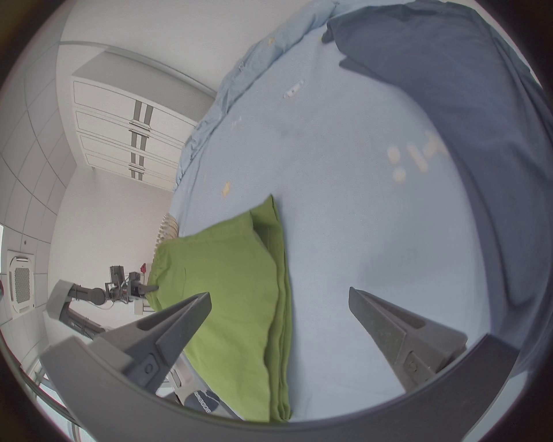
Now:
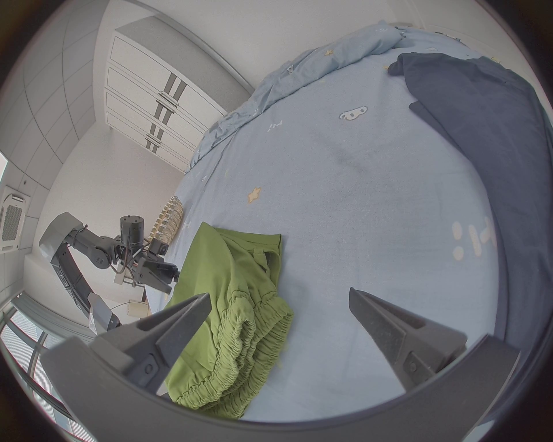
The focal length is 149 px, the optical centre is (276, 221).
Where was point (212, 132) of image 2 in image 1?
[188, 145]
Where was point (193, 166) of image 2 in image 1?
[179, 182]
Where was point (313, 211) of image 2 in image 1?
[268, 184]
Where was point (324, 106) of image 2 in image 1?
[272, 91]
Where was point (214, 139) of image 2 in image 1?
[191, 151]
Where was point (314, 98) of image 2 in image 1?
[264, 87]
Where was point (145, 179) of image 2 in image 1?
[138, 207]
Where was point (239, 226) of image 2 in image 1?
[219, 219]
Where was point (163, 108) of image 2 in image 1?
[138, 135]
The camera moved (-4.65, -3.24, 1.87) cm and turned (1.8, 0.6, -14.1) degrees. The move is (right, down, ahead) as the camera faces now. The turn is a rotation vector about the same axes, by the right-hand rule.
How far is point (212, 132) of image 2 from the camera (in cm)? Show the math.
In image 1: (188, 145)
Lens distortion: too large to triangulate
Depth by eye ≈ 80.5 cm
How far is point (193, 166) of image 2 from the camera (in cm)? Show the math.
In image 1: (179, 182)
Lens distortion: too large to triangulate
Depth by eye ≈ 108.4 cm
